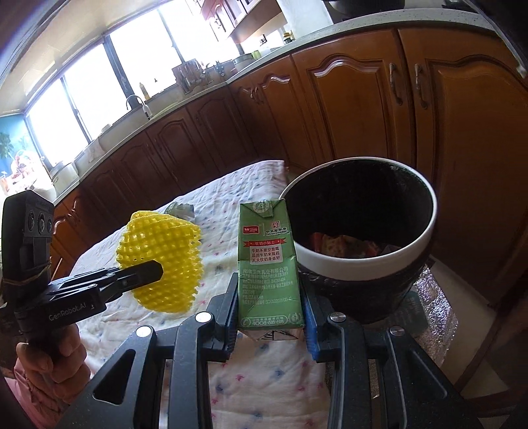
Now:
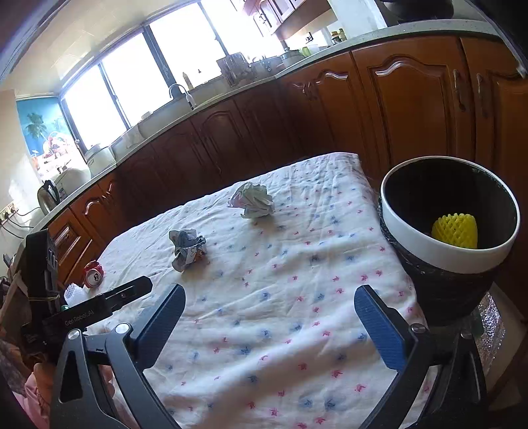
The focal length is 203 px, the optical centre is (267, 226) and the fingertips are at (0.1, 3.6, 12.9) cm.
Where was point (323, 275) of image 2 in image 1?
[223, 282]
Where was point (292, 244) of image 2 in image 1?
[205, 255]
